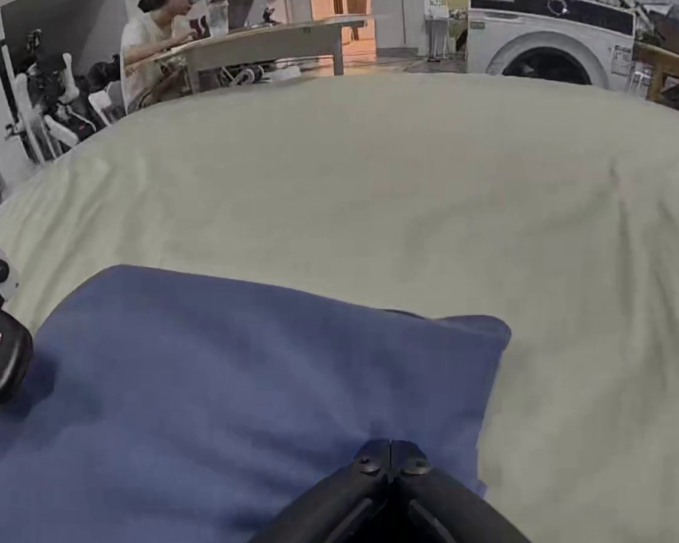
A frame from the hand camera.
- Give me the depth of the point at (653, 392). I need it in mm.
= 105
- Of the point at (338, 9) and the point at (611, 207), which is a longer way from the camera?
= point at (338, 9)
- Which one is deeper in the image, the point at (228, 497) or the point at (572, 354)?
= point at (572, 354)
